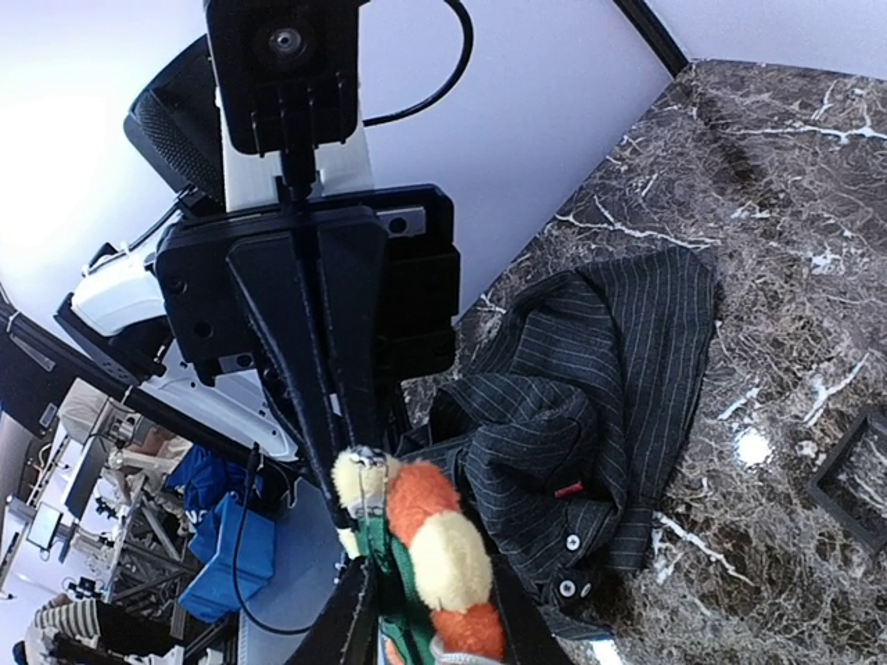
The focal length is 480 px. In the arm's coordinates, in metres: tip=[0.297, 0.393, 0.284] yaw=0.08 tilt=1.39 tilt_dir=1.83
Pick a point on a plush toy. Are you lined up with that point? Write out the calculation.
Plush toy: pixel (426, 550)
Where the gripper would land if lowered straight down: (433, 574)
Offset right in the picture ≈ 0.016 m
Offset up in the picture ≈ -0.004 m
Picture right, in the arm's axes = (cos(yaw), sin(yaw)) = (cos(0.08), sin(0.08)) = (0.997, 0.080)
Picture up, in the arm's axes = (-sin(yaw), cos(yaw)) = (-0.080, 0.997)
Move = offset right × picture right + offset up × picture up = 0.016 × (0.997, 0.080) + (-0.004) × (-0.080, 0.997) = (0.016, -0.003) m
Target = tip + move = (0.297, 0.393) + (0.016, -0.003) = (0.313, 0.390) m
Distance to move = √(0.016² + (-0.003)²) = 0.016 m
Lined up (within 0.02 m)? 0.016 < 0.02, so yes
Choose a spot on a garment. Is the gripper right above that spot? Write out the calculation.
Garment: pixel (559, 435)
Where the gripper would land if lowered straight down: (433, 574)
Offset right in the picture ≈ -0.046 m (measured parallel to the ground, though from here the point appears right of the landing spot)
Offset up in the picture ≈ 0.153 m
Picture right, in the arm's axes = (cos(yaw), sin(yaw)) = (cos(0.08), sin(0.08)) = (0.997, 0.080)
Picture up, in the arm's axes = (-sin(yaw), cos(yaw)) = (-0.080, 0.997)
Move = offset right × picture right + offset up × picture up = -0.046 × (0.997, 0.080) + 0.153 × (-0.080, 0.997) = (-0.058, 0.149) m
Target = tip + move = (0.297, 0.393) + (-0.058, 0.149) = (0.239, 0.542) m
Distance to move = √((-0.058)² + 0.149²) = 0.160 m
Lined up (within 0.02 m)? 0.160 ≥ 0.02, so no
